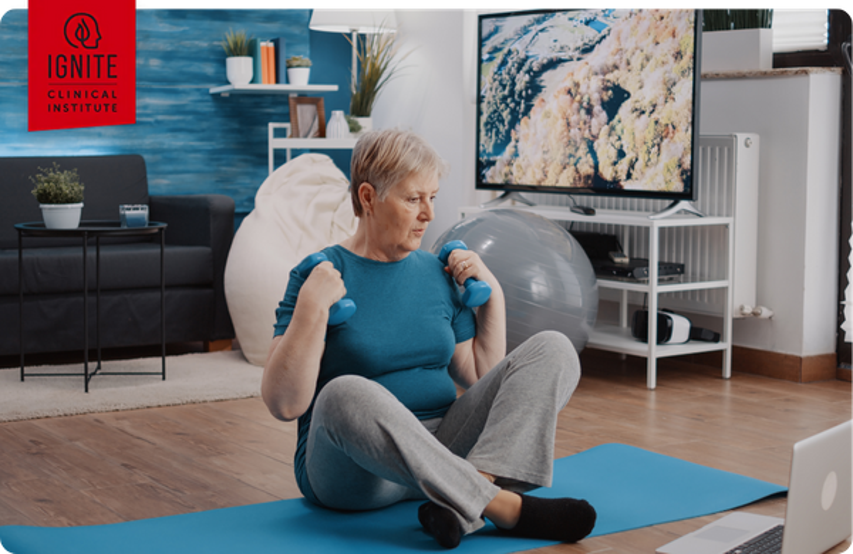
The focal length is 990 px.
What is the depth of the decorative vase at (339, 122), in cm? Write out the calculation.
Edge pixels: (338, 110), (338, 138)
Real size ~ 14.3 cm
Size in pixels = 138 - 110 = 28 px
Distance = focal length * real size / size in pixels = 990 * 14.3 / 28 = 505.6 cm
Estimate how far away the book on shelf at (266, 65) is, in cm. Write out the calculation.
Edge pixels: (266, 41), (266, 84)
Real size ~ 21.5 cm
Size in pixels = 84 - 41 = 43 px
Distance = focal length * real size / size in pixels = 990 * 21.5 / 43 = 495.0 cm
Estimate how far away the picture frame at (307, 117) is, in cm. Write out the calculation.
Edge pixels: (307, 96), (307, 137)
Real size ~ 20.8 cm
Size in pixels = 137 - 96 = 41 px
Distance = focal length * real size / size in pixels = 990 * 20.8 / 41 = 502.2 cm
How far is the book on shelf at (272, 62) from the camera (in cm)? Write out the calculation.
Edge pixels: (271, 40), (272, 84)
Real size ~ 22.5 cm
Size in pixels = sqrt((272 - 271)**2 + (84 - 40)**2) = 44 px
Distance = focal length * real size / size in pixels = 990 * 22.5 / 44 = 506.2 cm
